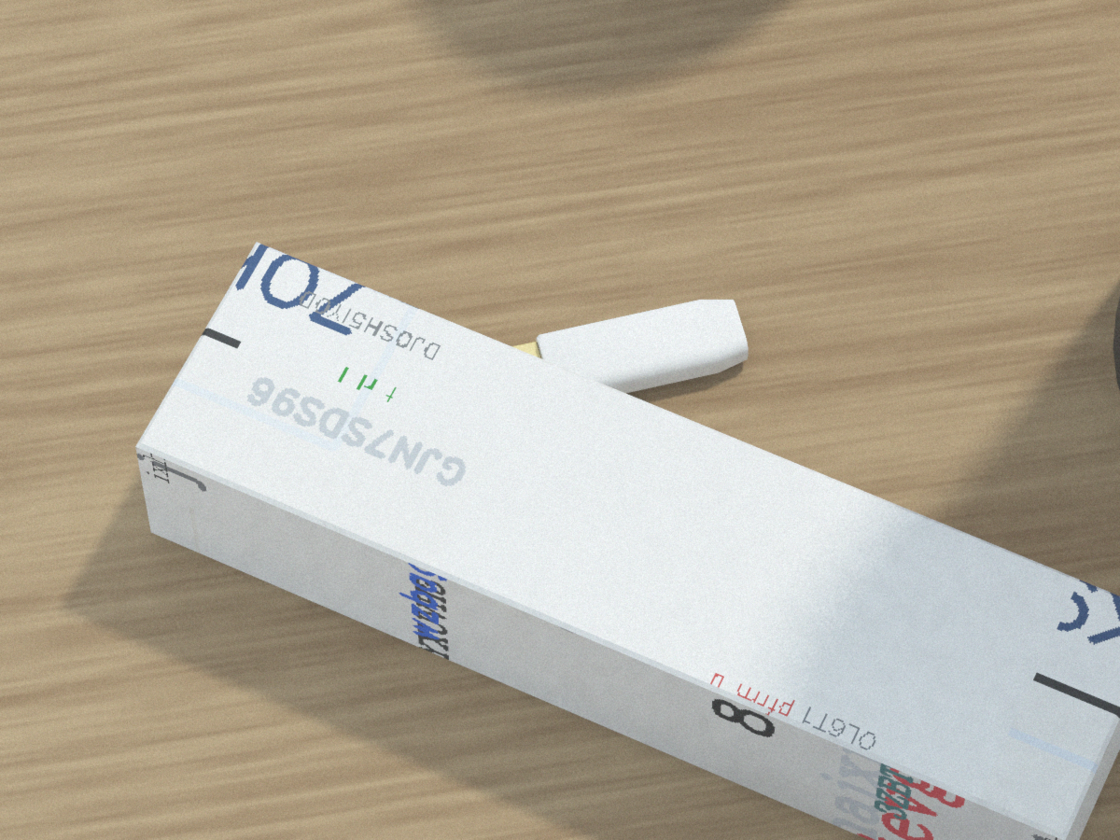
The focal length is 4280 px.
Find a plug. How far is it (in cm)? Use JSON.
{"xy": [650, 345], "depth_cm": 81.9}
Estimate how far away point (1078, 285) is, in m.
0.836
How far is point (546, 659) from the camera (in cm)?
77.6
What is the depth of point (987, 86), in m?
0.858
